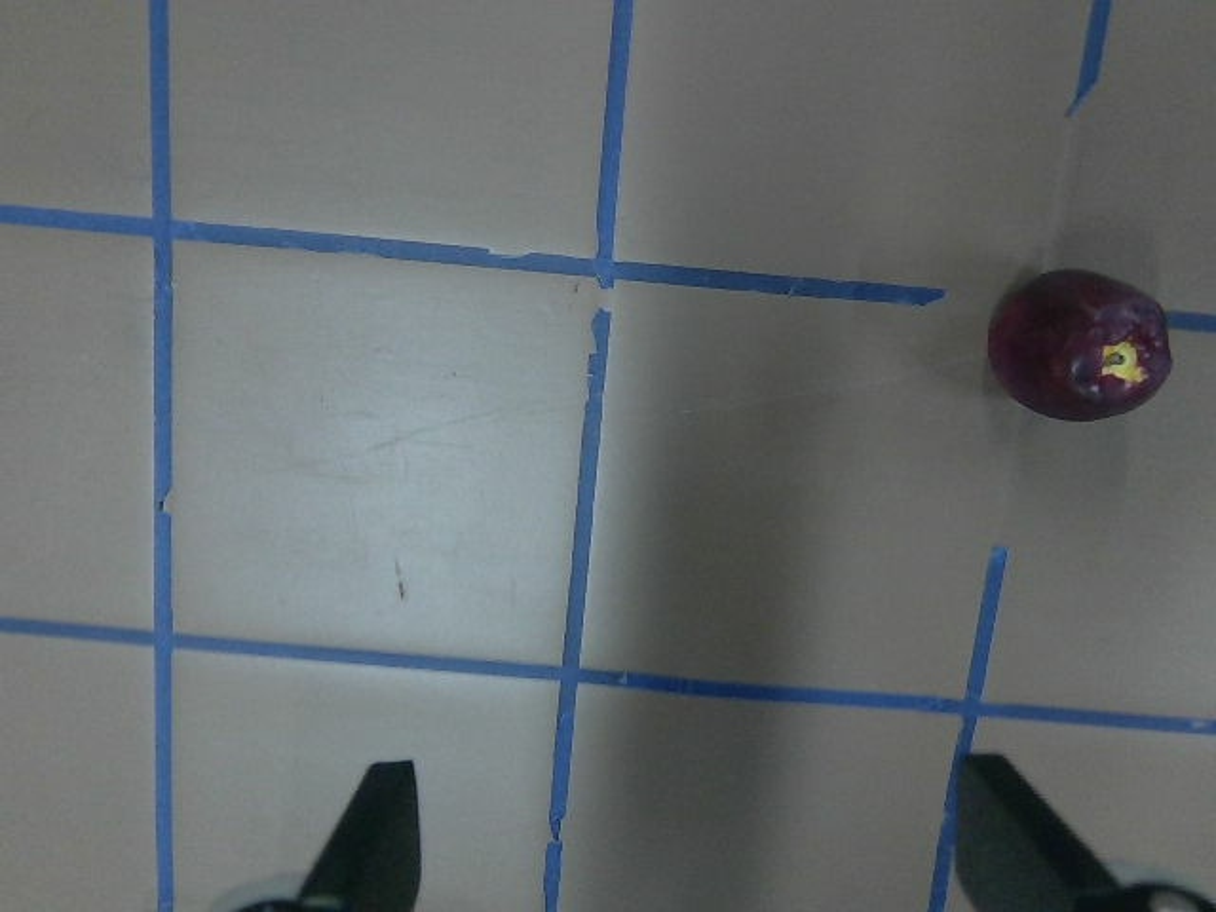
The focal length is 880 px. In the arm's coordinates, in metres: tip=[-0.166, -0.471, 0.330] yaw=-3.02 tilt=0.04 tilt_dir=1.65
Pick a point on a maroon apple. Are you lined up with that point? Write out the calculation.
Maroon apple: at (1078, 341)
Spot straight below the gripper: (640, 470)
Offset right in the picture ≈ 0.205 m
Offset up in the picture ≈ 0.069 m
Picture right, in the arm's axes = (cos(yaw), sin(yaw)) = (cos(-3.02), sin(-3.02)) = (-0.993, -0.121)
Picture up, in the arm's axes = (-sin(yaw), cos(yaw)) = (0.121, -0.993)
Move = offset right × picture right + offset up × picture up = 0.205 × (-0.993, -0.121) + 0.069 × (0.121, -0.993) = (-0.195, -0.093) m
Goal = tip + move = (-0.166, -0.471) + (-0.195, -0.093) = (-0.361, -0.564) m
Distance to move = √((-0.195)² + (-0.093)²) = 0.216 m
Lined up (within 0.02 m)? 0.216 ≥ 0.02, so no
